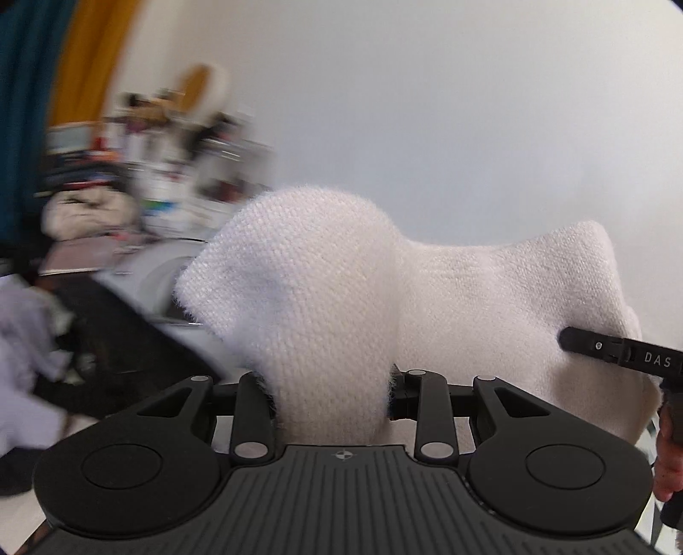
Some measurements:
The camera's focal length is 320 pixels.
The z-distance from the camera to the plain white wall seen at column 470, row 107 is 0.609 meters.
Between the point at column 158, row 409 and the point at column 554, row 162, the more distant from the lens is the point at column 554, row 162.
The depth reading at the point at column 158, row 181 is 0.707 meters.
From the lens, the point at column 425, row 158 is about 0.700 meters away.
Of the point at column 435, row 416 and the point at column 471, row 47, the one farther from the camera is the point at column 471, row 47.
